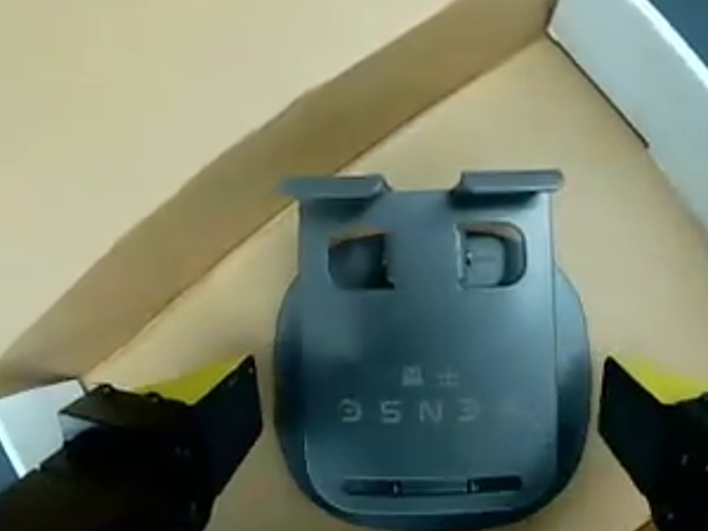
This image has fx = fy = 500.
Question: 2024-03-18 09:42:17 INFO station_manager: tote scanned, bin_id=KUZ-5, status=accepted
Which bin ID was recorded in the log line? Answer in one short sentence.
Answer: The recorded bin ID was KUZ-5.

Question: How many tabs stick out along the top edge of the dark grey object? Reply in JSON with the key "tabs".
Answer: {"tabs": 2}

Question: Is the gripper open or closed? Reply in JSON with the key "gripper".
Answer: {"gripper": "open"}

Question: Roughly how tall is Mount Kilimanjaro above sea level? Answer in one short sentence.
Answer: Mount Kilimanjaro is about 5,895 metres tall.

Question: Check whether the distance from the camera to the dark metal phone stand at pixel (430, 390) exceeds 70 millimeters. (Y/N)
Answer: Y

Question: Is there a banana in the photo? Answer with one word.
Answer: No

